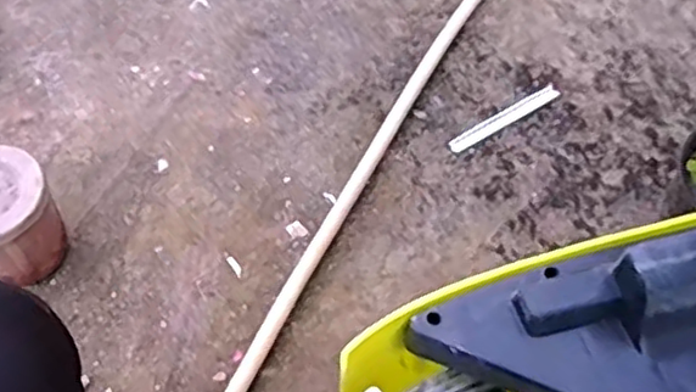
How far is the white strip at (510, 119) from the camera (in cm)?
104.0
